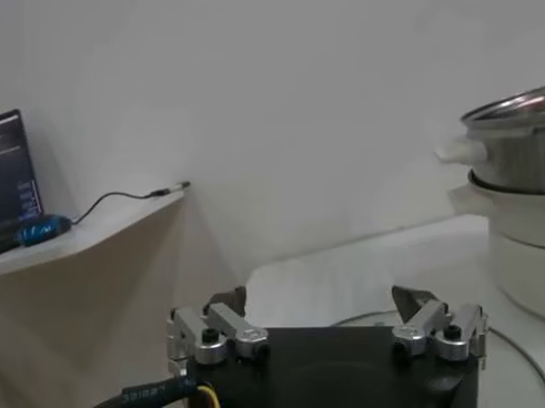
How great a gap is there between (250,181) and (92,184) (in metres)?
0.358

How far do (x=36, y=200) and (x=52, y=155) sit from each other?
0.341ft

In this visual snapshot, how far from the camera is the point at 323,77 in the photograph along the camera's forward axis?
695 millimetres

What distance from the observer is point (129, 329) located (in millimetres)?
908

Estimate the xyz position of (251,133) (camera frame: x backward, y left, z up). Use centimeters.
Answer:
(-74.6, 4.1, 14.2)

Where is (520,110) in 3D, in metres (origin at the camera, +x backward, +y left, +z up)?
(-0.471, -0.339, 0.128)

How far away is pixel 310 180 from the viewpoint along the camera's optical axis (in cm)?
74.6

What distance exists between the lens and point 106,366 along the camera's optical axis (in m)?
0.946

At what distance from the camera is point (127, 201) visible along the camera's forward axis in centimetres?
73.4

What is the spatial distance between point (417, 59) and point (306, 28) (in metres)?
0.215

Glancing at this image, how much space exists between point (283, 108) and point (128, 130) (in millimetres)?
334

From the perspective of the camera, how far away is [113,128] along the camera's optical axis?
0.798m

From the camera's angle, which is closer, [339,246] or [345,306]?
[345,306]

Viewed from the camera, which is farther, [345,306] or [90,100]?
[90,100]

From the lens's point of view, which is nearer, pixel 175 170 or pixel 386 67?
pixel 386 67

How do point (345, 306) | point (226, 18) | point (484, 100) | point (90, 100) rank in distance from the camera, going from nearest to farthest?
1. point (345, 306)
2. point (484, 100)
3. point (226, 18)
4. point (90, 100)

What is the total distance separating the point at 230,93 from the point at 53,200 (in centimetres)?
48.0

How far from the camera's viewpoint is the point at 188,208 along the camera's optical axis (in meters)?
0.809

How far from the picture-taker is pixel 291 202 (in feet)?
2.509

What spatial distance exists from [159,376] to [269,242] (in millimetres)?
460

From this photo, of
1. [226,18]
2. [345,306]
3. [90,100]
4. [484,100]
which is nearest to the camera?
[345,306]

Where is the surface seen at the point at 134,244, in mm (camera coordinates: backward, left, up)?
(-851, 310, -92)

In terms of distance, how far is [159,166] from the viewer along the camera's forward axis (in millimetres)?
799
